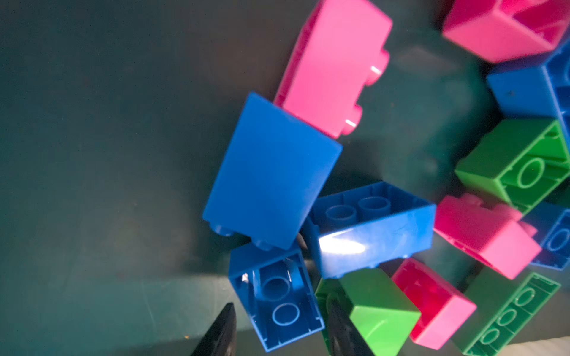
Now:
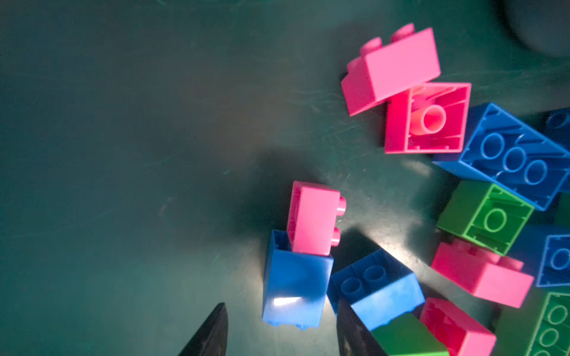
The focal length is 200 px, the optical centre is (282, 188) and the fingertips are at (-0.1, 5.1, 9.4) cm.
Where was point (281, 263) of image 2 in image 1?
[257, 123]
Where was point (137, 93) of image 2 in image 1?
out of view
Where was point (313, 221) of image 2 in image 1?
[331, 65]
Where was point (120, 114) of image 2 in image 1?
out of view
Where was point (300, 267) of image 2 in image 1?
[288, 144]
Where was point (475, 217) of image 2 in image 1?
[517, 160]
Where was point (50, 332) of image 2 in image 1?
out of view
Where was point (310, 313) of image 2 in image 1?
[282, 225]
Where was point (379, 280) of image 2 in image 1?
[380, 210]
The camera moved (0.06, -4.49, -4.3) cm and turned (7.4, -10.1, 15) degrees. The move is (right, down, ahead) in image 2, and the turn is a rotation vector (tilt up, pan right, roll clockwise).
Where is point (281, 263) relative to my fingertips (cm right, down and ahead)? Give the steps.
Same point in image 1: (257, 123)
Lens distortion: small
Corrected for the turn = (257, 123) rotated by (-7.4, 10.1, -15) degrees = (280, 155)
Disparity in y = 155 - 263 = -108 px
Pixels from centre = 155 - 188 = -33 px
Depth = (focal length · move down - pixels from centre · move ahead) / disparity = (200 · (-4.49) - (-33) · (-4.3)) / (-108) = (-898 - 141.9) / (-108) = -1039.9 / (-108) = 9.6 cm
Right of the camera ≈ 0.0 cm
Down from the camera ≈ 3.4 cm
From the fingertips = (right, down, depth) - fingertips = (0.0, 3.4, 9.6) - (-0.1, 5.1, 9.4) = (0.1, -1.7, 0.2) cm
If I closed now, would that point be between the fingertips? maybe
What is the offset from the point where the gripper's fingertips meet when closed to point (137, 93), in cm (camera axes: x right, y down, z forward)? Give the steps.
Same point in image 1: out of view, so can't triangulate
Depth by eye ≈ 11.2 cm
Right of the camera ≈ -8.2 cm
Down from the camera ≈ -5.0 cm
From the fingertips = (right, down, depth) - fingertips = (-8.2, -5.0, 11.2) - (-0.1, 5.1, 9.4) = (-8.1, -10.1, 1.8) cm
If I closed now, would that point be between the fingertips? no
